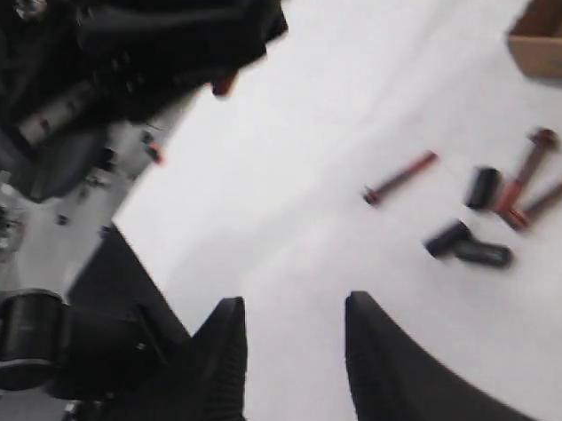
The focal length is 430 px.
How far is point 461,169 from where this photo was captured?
36.5cm

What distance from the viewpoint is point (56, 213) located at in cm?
308.2

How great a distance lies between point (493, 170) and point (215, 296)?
337 mm

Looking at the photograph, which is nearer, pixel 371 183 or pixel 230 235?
pixel 371 183

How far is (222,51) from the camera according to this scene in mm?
166

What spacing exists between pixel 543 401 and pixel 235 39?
285 millimetres

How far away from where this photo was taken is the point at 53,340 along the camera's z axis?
1.320 ft

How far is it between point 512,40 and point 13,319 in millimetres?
469

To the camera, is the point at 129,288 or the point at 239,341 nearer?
the point at 239,341

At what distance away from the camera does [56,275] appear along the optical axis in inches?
105.58

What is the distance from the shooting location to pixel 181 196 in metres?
0.661

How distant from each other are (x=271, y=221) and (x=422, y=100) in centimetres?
21.0

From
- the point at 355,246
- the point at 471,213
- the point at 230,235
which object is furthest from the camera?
the point at 230,235

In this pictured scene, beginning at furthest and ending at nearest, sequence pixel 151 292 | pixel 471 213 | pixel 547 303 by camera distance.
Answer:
pixel 151 292
pixel 471 213
pixel 547 303

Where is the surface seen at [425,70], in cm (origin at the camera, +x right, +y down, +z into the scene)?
(14.4, -13.9, 42.4)

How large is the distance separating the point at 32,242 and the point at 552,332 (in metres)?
3.561

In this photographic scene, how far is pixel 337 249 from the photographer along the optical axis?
42.6 centimetres

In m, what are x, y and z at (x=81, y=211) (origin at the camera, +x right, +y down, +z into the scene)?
(-1.268, 0.007, 2.785)

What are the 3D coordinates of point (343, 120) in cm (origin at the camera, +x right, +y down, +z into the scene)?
(7.0, -10.1, 48.0)

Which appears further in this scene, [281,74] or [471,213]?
[281,74]

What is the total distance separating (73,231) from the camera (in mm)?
2767

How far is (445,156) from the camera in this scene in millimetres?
379

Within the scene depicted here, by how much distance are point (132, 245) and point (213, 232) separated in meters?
0.209
